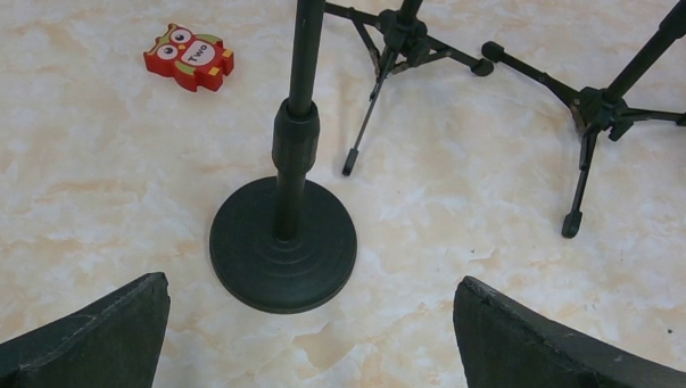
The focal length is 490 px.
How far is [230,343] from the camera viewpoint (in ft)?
1.072

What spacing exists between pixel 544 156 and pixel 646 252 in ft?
0.374

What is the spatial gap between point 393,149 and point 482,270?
12.7 cm

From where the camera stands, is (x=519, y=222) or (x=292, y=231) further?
(x=519, y=222)

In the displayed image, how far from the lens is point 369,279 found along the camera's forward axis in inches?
14.49

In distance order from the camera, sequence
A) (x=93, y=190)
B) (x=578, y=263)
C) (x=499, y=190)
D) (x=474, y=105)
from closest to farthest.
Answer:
(x=93, y=190), (x=578, y=263), (x=499, y=190), (x=474, y=105)

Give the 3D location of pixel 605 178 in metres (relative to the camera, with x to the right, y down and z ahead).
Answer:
(0.233, -0.013, 0.455)

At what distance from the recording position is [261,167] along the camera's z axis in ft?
1.332

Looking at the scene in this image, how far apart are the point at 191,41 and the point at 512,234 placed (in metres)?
0.325

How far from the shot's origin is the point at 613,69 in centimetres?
53.5

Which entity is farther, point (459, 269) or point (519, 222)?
point (519, 222)

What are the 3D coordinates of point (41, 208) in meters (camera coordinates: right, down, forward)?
(-0.230, 0.011, 0.356)

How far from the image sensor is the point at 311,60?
21.7 cm

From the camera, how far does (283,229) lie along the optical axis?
340 millimetres

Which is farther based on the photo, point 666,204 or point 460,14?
point 460,14

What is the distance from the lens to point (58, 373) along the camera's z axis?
0.261 ft

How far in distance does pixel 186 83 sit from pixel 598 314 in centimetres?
38.7

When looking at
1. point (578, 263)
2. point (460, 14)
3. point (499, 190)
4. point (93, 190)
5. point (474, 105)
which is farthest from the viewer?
point (460, 14)

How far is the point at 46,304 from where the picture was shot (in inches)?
12.60

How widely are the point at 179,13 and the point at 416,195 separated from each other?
0.974ft

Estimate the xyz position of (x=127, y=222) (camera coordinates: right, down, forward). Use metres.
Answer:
(-0.164, 0.021, 0.361)

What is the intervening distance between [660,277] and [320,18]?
0.364 metres

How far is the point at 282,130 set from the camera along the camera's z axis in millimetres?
249
